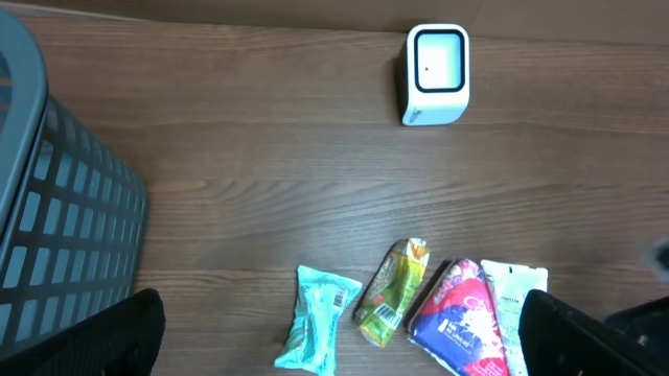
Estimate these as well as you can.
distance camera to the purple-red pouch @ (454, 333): 16 inches.
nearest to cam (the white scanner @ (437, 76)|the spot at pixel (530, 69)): The white scanner @ (437, 76).
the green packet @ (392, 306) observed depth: 16 inches.
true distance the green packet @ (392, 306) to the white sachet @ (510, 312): 7 inches.
